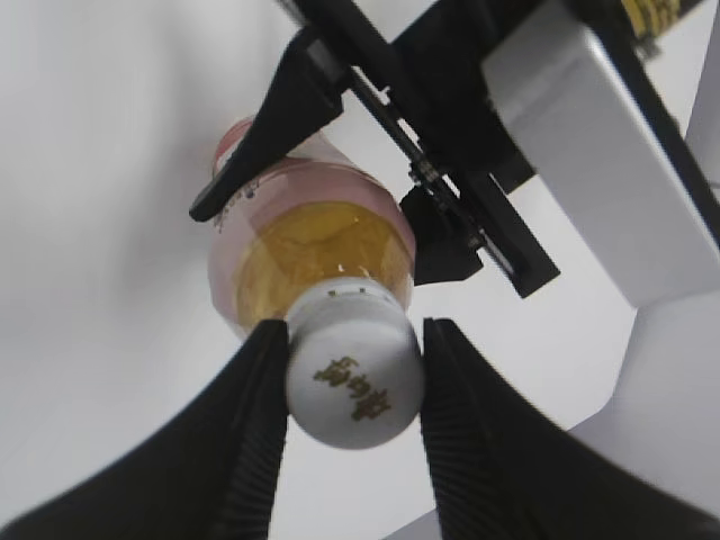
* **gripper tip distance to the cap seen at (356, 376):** 1 cm
